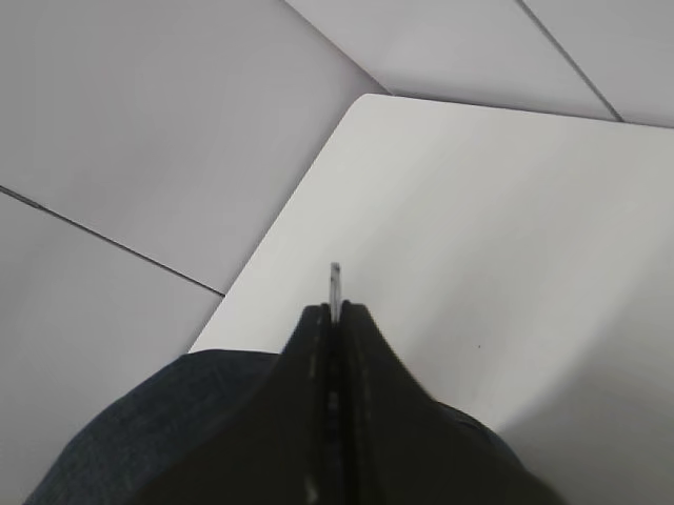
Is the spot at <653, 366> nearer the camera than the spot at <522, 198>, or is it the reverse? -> spot at <653, 366>
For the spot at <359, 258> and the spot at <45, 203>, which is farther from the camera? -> spot at <45, 203>
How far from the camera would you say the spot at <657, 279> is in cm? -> 26.0
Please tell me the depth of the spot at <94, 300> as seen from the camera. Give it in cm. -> 66.8
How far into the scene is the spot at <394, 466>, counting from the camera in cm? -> 6.2
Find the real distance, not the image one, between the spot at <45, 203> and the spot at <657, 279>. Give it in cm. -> 62.0
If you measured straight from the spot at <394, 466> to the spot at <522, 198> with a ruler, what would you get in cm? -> 33.1
